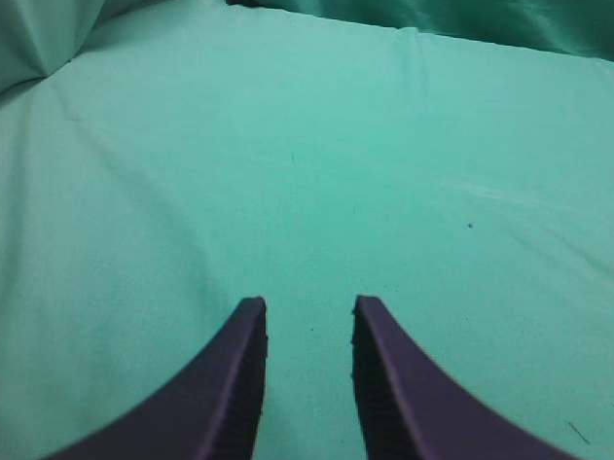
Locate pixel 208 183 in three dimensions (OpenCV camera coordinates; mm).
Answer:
(-75, -36, 363)

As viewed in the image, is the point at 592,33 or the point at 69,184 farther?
the point at 592,33

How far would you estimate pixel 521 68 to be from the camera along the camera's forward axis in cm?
55.3

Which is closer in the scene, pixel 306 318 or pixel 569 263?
pixel 306 318

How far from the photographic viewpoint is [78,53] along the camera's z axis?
1.580 ft

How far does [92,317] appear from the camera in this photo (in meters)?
0.271

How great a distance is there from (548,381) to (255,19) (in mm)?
502

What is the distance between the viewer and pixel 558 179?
1.322ft

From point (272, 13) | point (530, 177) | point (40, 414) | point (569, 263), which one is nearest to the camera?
point (40, 414)

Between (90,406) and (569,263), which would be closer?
(90,406)

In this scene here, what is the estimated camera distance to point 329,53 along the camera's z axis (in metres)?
0.539

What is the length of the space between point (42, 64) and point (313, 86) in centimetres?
25.4

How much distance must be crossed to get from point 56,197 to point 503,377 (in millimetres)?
308

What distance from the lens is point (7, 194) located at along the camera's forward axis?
33.7cm

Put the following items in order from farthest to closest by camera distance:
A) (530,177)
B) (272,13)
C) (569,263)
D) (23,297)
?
1. (272,13)
2. (530,177)
3. (569,263)
4. (23,297)

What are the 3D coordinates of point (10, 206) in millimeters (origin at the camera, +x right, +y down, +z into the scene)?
(-203, -16, 329)

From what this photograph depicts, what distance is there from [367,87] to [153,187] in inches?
9.89

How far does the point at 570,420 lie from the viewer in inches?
9.64

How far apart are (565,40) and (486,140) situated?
0.291 m

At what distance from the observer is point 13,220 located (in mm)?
320

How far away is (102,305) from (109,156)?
148mm

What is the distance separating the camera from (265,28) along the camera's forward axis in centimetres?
56.6

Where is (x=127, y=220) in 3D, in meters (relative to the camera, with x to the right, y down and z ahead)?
(-0.122, -0.007, 0.327)
